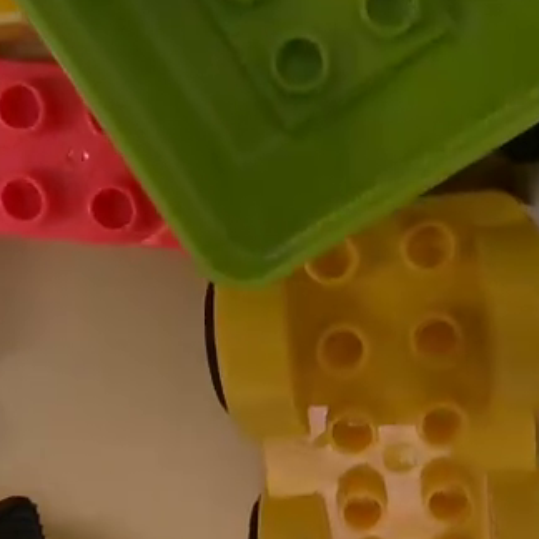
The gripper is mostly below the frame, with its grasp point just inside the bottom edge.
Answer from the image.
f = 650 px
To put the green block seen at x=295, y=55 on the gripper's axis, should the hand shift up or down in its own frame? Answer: In gripper coordinates, pointing straight at the green block seen at x=295, y=55 requires the gripper to move up.
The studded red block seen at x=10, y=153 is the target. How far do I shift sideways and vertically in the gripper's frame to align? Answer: Go 63 millimeters to the left and 44 millimeters up.
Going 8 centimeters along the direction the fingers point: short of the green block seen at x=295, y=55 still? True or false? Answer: false
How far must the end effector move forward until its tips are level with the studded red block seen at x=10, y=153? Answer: Roughly 47 millimeters ahead of the tips.
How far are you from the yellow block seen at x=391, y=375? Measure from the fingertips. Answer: Distance is 28 millimeters.
